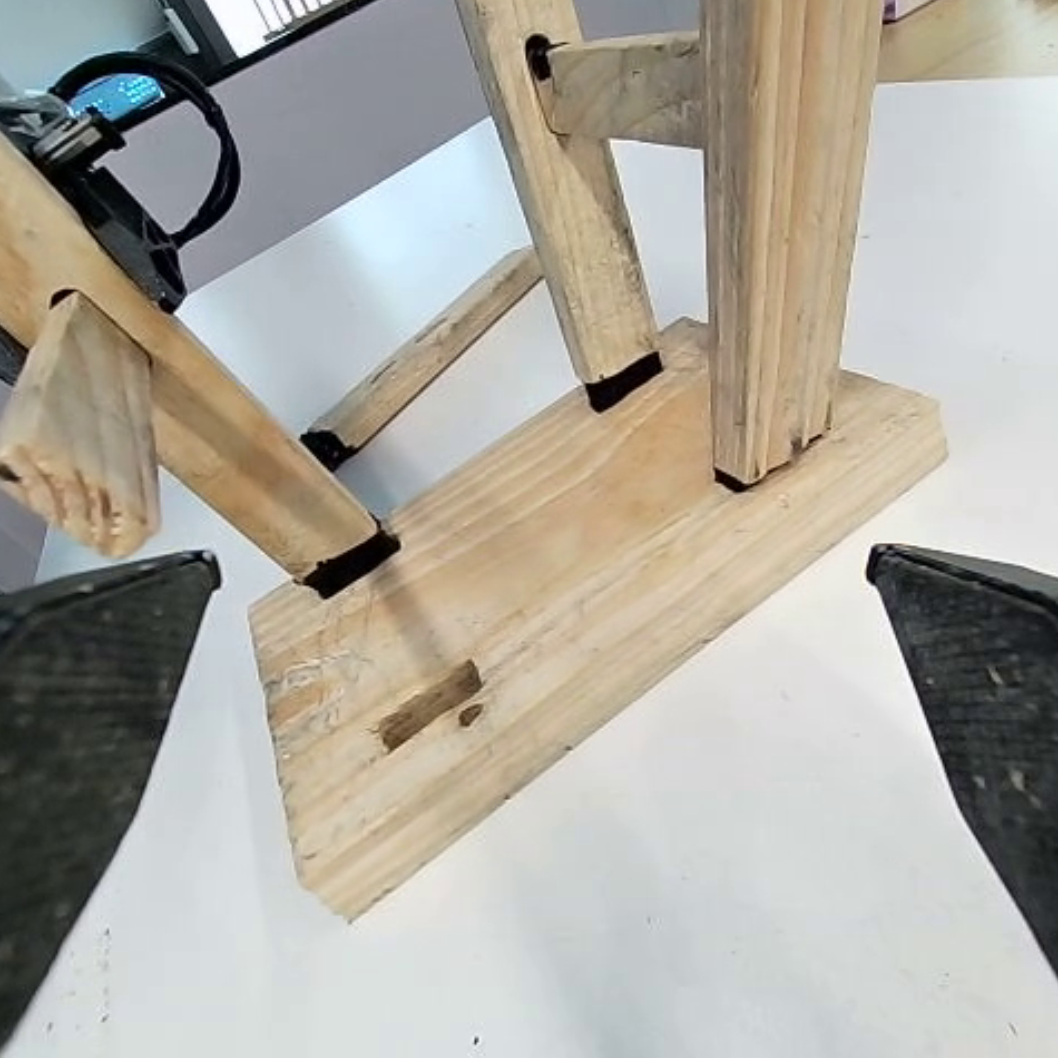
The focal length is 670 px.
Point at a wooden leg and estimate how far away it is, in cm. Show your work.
Pixel: (569, 188)
Opposite edges: (519, 194), (613, 165)
Size in pixels = √((613 − 519)² + (194 − 165)²) = 98 px
Physical size ≈ 3.5 cm
Distance = focal length × physical size ÷ size in pixels = 670 × 3.5 ÷ 98 = 23.9 cm
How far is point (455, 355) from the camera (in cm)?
43.9
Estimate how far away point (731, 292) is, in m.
0.177
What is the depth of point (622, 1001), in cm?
15.3
